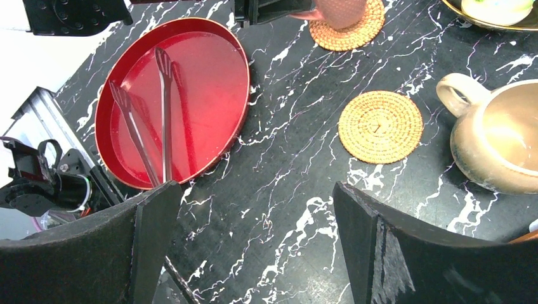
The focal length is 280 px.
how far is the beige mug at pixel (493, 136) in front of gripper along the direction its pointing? 12.1 centimeters
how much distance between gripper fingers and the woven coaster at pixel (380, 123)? 25.1 centimeters
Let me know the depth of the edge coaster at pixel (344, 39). 39.2 centimeters
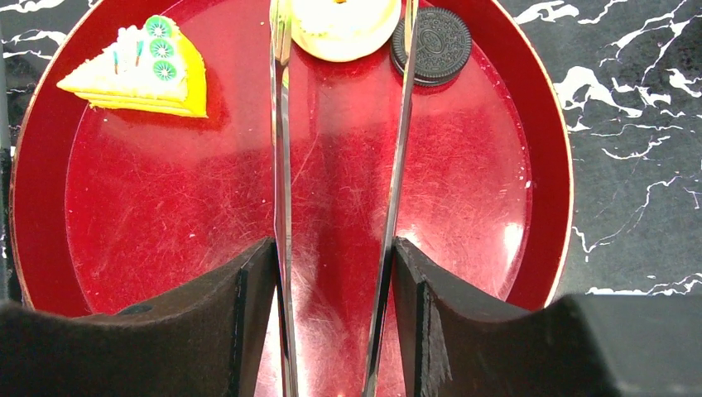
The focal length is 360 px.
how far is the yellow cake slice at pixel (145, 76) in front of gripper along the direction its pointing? 8.8 centimeters
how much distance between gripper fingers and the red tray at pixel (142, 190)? 13.8 centimeters
